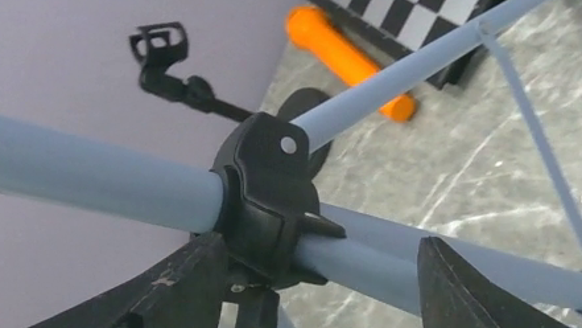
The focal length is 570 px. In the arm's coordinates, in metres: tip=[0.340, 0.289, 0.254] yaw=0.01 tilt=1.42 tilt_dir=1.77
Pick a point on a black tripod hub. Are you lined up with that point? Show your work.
Black tripod hub: at (265, 191)
Spot straight below the gripper: (366, 257)
Offset right in the image: about -0.018 m
Offset up in the image: about 0.020 m
Image right, in the arm's axes = (cos(yaw), sin(yaw)) = (cos(0.01), sin(0.01)) = (1.000, 0.010)
Image up, in the arm's axes = (-sin(yaw), cos(yaw)) = (-0.010, 1.000)
Move = offset right * image right + offset up * image up = -0.018 * (1.000, 0.010) + 0.020 * (-0.010, 1.000) = (-0.018, 0.020) m
Goal = tip + move = (0.340, 0.289) + (-0.018, 0.020) = (0.322, 0.309) m
Distance to move = sqrt((-0.018)^2 + 0.020^2) = 0.027 m
Lined up (within 0.02 m)? 0.027 >= 0.02, so no
